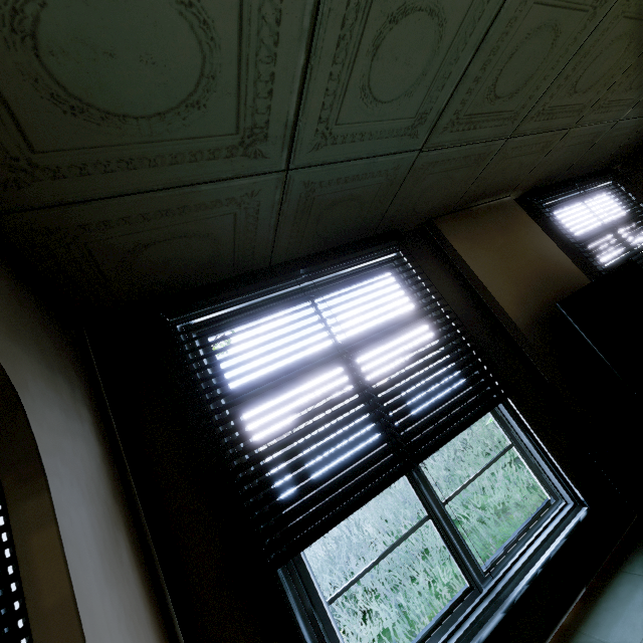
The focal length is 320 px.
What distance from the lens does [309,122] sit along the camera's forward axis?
1.51 m

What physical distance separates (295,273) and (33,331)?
5.19ft

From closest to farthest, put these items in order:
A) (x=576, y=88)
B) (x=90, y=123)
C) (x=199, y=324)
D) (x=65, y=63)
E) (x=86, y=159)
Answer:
(x=65, y=63) → (x=90, y=123) → (x=86, y=159) → (x=199, y=324) → (x=576, y=88)

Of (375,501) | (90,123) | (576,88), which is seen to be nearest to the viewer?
(90,123)

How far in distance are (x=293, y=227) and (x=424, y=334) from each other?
1276mm

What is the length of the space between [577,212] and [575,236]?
1.59ft

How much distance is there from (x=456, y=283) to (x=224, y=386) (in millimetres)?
2194

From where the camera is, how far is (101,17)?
89 cm

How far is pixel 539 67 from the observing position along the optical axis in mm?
2018

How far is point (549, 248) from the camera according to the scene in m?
3.39

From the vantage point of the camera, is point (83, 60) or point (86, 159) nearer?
point (83, 60)

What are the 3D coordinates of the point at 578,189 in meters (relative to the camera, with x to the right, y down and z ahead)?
(3.46, -1.78, 4.34)

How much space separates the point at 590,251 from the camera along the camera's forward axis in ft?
11.9

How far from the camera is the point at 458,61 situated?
1655mm

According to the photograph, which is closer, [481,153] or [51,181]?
[51,181]

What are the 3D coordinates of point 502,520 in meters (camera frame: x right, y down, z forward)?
(2.28, 2.51, 4.05)

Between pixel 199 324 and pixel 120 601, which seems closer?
pixel 120 601

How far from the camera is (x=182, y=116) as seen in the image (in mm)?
1211

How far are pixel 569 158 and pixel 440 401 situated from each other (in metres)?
3.39

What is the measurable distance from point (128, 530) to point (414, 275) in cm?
252

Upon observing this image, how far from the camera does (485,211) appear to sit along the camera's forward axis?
342cm

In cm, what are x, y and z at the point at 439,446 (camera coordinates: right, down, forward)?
(77, 82, 210)

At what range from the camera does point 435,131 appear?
2037mm
